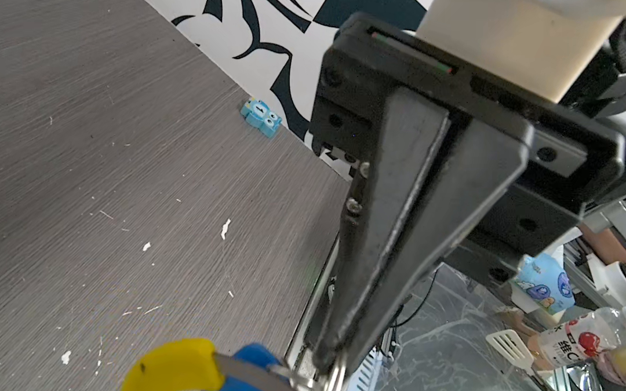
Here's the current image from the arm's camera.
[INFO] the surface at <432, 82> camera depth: 4.9 inches.
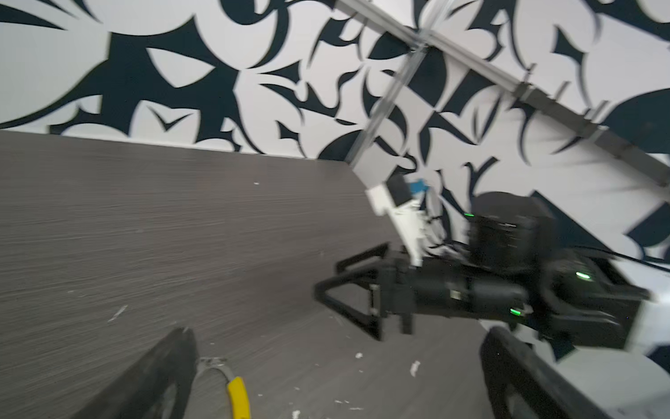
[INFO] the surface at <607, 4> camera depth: 22.5 inches.
